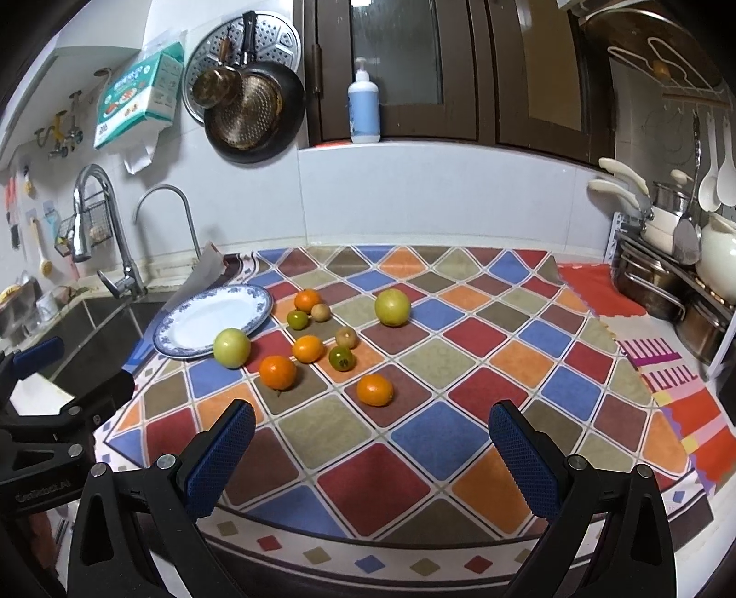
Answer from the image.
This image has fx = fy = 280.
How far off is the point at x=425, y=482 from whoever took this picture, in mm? 201 millimeters
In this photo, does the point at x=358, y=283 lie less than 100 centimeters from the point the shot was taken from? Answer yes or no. Yes
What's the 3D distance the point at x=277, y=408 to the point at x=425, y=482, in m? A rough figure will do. 0.17 meters
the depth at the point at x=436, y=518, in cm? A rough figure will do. 17 centimeters
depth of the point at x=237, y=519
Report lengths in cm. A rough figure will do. 17 centimeters
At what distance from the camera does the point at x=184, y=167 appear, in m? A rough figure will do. 0.49 meters
